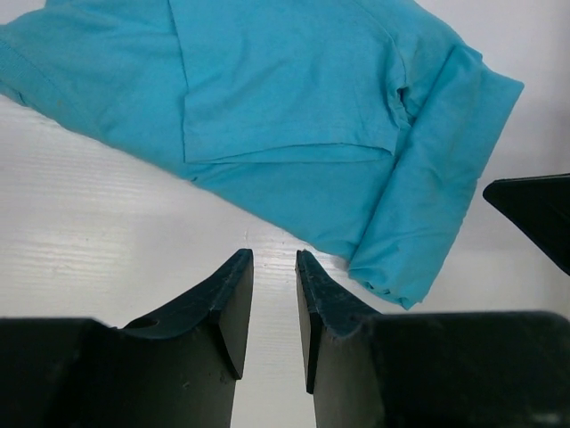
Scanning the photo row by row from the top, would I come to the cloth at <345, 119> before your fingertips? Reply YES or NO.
YES.
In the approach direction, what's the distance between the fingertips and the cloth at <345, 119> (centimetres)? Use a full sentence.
Along the gripper's pointing direction, the cloth at <345, 119> lies ahead of the fingertips by 14.6 cm.
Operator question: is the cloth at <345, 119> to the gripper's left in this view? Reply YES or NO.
NO
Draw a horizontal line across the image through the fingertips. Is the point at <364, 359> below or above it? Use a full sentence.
The point at <364, 359> appears below the fingertips in the image.
